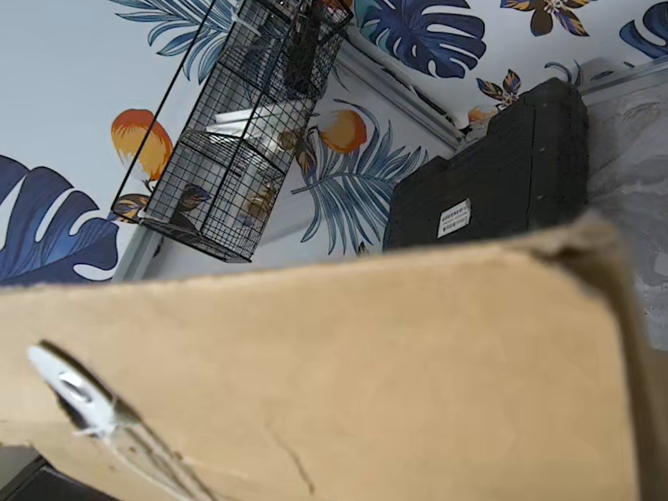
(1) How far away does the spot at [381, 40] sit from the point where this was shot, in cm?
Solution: 84.4 cm
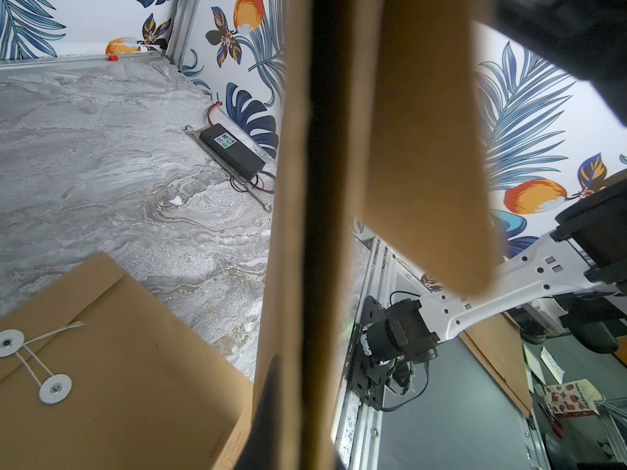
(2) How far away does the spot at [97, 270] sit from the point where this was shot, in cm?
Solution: 31.1 cm
